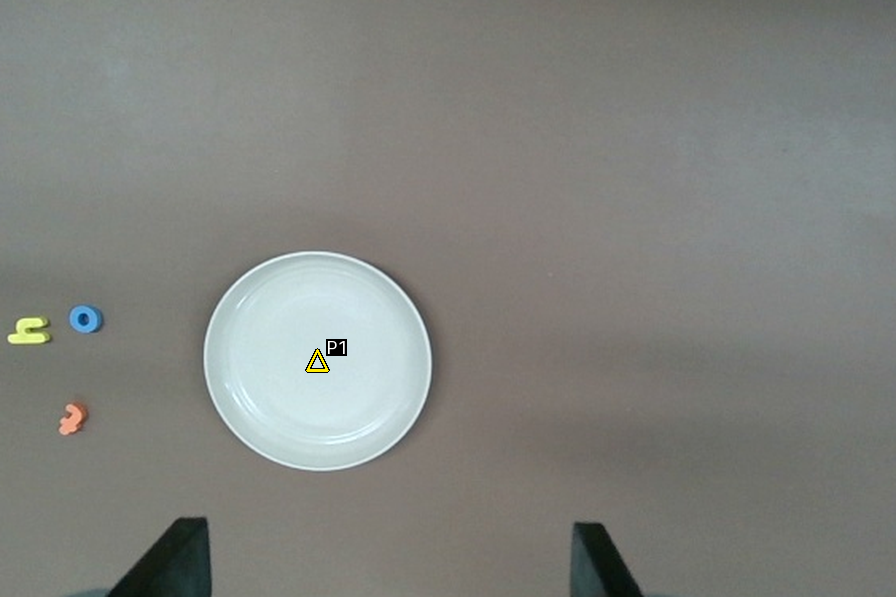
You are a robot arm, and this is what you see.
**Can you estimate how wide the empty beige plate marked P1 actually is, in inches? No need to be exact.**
8

